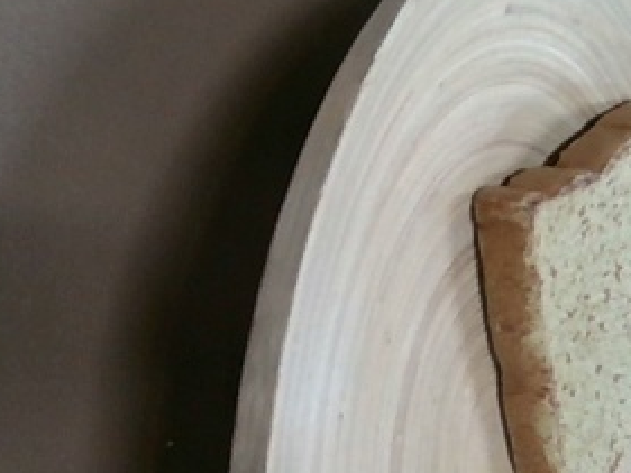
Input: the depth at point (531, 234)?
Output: Roughly 24.5 cm from the viewpoint.
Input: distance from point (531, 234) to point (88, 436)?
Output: About 13.7 cm apart.
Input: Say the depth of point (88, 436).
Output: The depth is 16.5 cm.
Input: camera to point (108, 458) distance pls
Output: Maybe 16.9 cm.
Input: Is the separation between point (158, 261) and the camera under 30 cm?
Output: Yes
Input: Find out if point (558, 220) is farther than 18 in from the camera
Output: No
